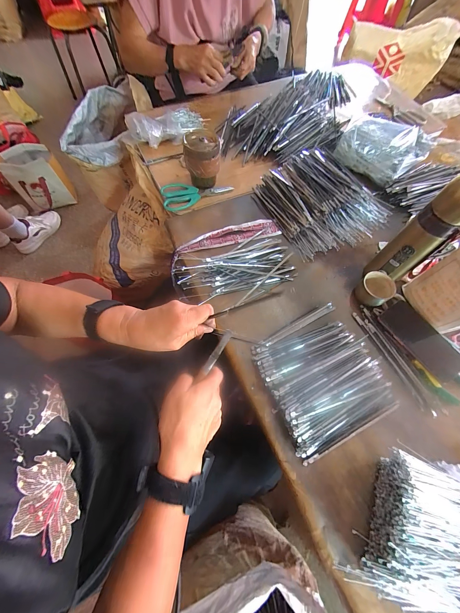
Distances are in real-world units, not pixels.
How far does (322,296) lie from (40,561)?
516 millimetres

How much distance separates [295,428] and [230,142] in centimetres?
76.4

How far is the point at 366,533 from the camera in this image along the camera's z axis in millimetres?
337

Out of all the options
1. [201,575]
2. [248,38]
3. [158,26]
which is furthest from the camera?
[248,38]

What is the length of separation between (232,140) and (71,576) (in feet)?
2.952

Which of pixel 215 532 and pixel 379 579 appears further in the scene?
pixel 215 532

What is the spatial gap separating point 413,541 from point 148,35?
50.86 inches

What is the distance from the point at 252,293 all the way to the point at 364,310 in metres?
0.235

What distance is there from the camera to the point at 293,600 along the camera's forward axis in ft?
1.137

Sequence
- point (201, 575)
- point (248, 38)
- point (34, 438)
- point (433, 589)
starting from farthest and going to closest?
point (248, 38), point (201, 575), point (433, 589), point (34, 438)

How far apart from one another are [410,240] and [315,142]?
0.458 m

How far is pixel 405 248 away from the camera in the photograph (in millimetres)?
422

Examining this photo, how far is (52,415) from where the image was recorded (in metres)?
0.236

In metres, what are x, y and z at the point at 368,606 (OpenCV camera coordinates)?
(0.182, 0.394, 0.309)

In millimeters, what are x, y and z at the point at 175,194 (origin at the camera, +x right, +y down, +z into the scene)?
(-140, -289, 609)

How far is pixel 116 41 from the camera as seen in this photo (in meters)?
1.426

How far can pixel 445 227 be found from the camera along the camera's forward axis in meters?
0.369

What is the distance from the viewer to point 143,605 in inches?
8.25

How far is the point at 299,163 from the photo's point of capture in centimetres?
57.7

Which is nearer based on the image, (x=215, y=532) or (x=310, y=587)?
(x=310, y=587)

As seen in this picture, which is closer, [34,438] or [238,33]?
[34,438]

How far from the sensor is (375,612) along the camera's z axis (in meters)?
0.306

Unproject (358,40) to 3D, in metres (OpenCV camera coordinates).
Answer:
(0.598, -1.237, 1.095)
